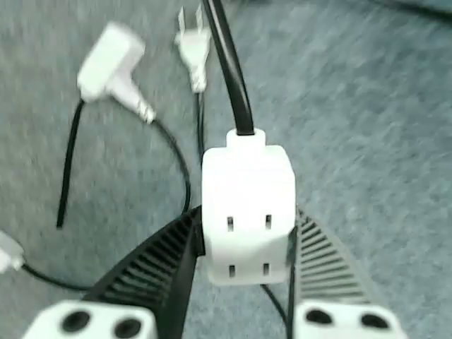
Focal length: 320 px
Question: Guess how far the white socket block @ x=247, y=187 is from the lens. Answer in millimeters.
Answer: 106 mm.

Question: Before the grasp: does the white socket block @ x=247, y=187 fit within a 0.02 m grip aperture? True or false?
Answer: false

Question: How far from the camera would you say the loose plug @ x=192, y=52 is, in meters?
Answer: Depth: 0.221 m.

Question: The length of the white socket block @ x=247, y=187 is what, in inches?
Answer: around 2.2 in

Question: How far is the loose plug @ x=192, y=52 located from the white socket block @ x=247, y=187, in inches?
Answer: My estimate is 5.8 in.

